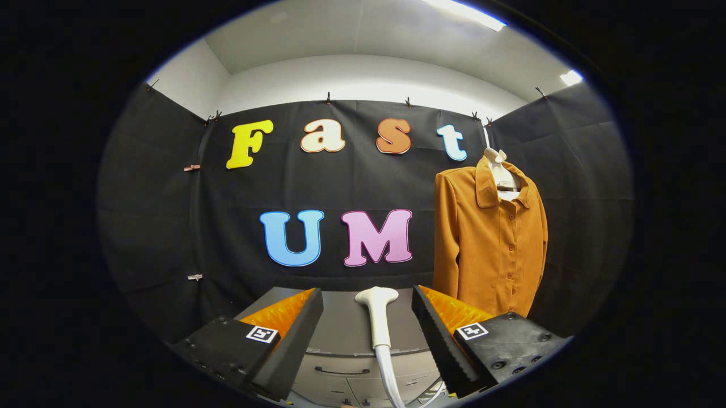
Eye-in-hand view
In this picture, how far from the camera is the spot at pixel <216, 153>?
77 centimetres
What's the range from the camera to the spot at pixel <320, 324>?
34 centimetres
whats closer to the camera the spot at pixel <420, 117> or the spot at pixel <275, 119>
The spot at pixel <275, 119>
i need the depth for the spot at pixel <375, 313>
36 centimetres
